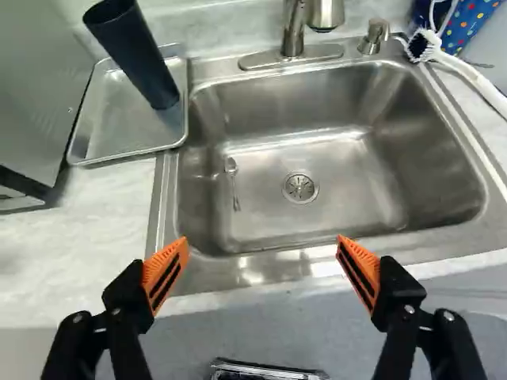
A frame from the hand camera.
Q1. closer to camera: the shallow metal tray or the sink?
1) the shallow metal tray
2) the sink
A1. 1

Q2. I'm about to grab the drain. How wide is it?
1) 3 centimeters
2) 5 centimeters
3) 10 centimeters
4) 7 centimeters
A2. 3

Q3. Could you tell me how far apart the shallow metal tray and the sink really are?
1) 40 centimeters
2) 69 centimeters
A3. 2

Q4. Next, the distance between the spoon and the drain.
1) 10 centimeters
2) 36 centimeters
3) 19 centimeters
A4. 3

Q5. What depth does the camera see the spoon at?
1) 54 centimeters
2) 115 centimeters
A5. 1

